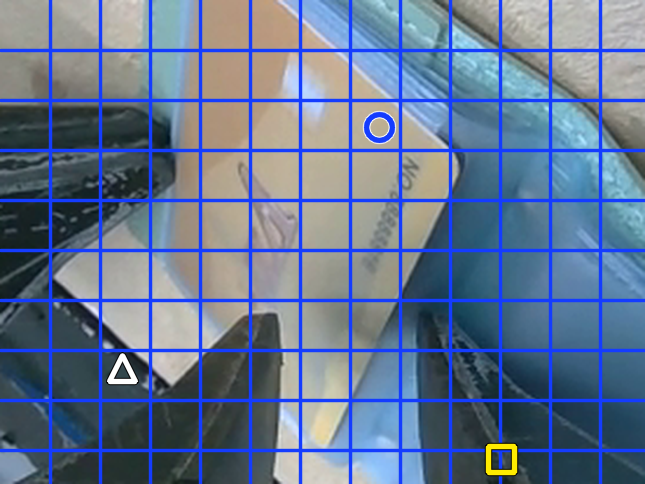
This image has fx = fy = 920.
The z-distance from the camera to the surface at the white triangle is 260 mm.
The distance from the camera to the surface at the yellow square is 86 mm.
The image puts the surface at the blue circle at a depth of 127 mm.
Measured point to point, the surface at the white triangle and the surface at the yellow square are 189 mm apart.
